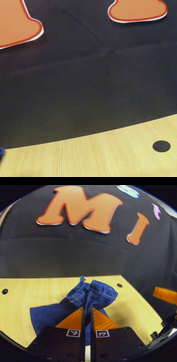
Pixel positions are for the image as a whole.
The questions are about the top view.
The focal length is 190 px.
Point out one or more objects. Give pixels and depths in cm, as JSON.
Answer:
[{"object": "light wooden table", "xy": [138, 166], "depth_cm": 42.5}]

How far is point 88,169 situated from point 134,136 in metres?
0.177

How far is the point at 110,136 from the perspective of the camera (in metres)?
0.564

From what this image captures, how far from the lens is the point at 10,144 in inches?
23.20

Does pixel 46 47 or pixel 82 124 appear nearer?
pixel 46 47

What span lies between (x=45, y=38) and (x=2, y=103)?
24.2cm

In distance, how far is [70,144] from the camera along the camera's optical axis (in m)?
0.569

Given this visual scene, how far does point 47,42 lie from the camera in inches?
16.99

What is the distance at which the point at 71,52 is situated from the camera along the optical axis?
451 mm

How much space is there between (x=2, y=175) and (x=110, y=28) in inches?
21.68

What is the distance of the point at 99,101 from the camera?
0.530 metres

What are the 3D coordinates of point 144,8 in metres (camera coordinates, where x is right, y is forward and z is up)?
(0.135, 0.407, 0.219)

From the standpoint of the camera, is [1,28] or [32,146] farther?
[32,146]

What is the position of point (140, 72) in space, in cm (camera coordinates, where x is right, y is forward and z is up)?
(13.7, 49.4, 5.0)

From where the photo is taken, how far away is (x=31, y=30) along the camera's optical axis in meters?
0.410

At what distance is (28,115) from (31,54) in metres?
0.209

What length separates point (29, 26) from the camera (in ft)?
1.325
